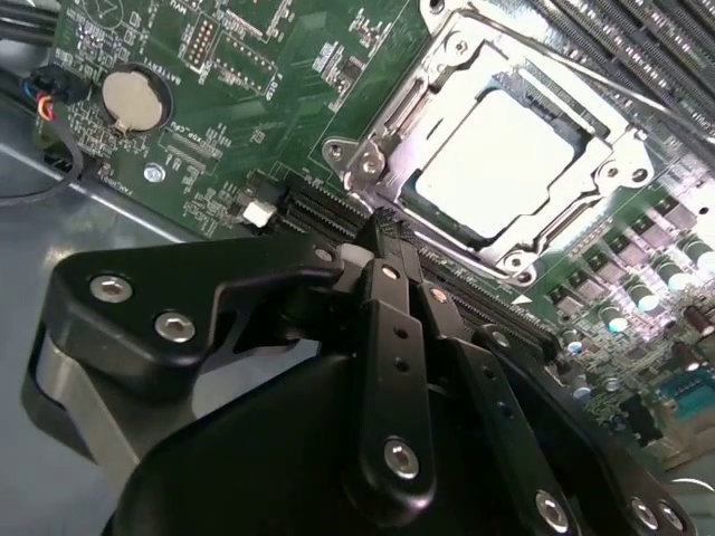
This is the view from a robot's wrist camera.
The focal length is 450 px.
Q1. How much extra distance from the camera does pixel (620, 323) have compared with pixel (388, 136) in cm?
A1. 3.6

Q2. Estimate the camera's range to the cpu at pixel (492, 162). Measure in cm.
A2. 15.0

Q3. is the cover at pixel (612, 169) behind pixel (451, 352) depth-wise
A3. Yep

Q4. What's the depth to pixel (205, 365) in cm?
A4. 8.9

